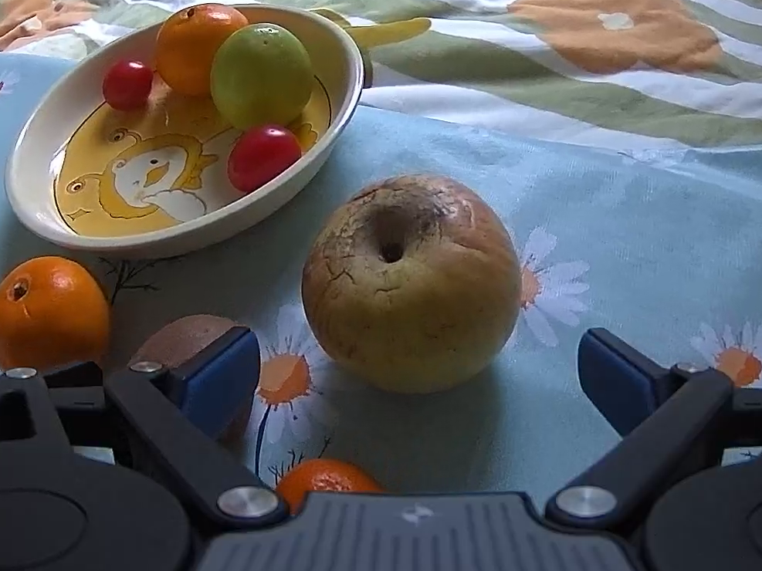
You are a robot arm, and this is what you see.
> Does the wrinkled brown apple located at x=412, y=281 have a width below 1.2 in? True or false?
False.
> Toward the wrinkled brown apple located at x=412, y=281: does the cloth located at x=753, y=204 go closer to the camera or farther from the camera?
closer
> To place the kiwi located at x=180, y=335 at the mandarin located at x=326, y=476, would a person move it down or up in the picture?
down
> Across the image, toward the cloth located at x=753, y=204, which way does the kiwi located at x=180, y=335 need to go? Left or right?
right
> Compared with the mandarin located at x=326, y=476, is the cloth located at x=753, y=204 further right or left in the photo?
right
